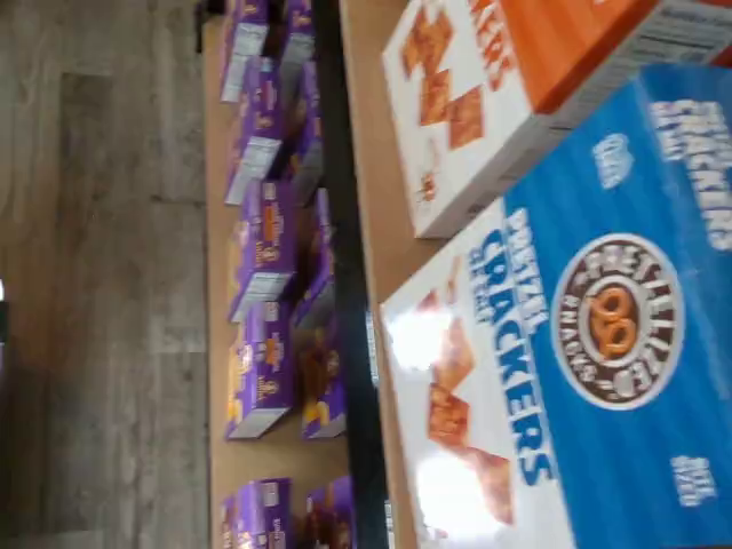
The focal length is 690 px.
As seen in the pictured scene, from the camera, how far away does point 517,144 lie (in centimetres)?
33.6

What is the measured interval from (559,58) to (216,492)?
2.709 feet

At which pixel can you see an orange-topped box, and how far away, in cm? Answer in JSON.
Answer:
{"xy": [515, 92], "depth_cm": 32.5}

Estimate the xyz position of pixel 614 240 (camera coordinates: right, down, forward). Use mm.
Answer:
(78, -15, 227)

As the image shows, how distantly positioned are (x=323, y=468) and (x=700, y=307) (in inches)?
34.76

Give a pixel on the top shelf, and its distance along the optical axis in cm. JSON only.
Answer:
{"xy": [378, 217], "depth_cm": 42.5}

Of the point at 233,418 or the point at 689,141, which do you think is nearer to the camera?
the point at 689,141

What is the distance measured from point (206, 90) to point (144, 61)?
5.54 inches

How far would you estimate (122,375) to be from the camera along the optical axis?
1.05 meters

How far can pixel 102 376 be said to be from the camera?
3.402ft

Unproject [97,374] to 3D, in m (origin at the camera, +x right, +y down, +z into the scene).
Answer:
(-0.415, 0.130, 1.036)

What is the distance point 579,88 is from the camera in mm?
300

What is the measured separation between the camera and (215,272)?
1087 mm

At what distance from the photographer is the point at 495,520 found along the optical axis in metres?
0.29

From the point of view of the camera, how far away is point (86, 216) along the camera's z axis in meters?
1.12

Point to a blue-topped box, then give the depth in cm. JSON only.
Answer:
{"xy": [595, 343], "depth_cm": 23.3}

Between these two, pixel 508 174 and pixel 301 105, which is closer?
pixel 508 174

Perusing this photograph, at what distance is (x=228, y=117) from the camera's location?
122.4cm

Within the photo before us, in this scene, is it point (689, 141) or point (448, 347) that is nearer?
point (689, 141)

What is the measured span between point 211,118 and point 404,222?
88.5 cm
